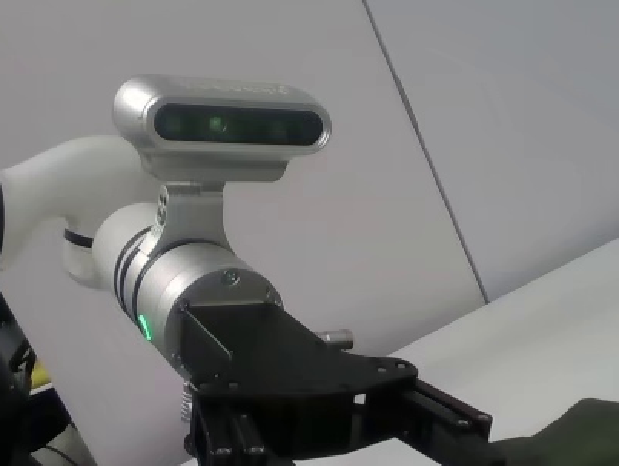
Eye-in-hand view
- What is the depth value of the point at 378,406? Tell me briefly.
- Roughly 0.357 m.
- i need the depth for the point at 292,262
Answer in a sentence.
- I'd estimate 0.847 m.
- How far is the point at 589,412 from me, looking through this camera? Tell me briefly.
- Looks like 0.600 m.
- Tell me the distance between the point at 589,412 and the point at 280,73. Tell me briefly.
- Roughly 0.386 m in a straight line.
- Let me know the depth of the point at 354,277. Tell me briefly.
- Looks like 0.862 m.
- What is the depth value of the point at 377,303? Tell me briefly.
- Somewhere near 0.872 m.
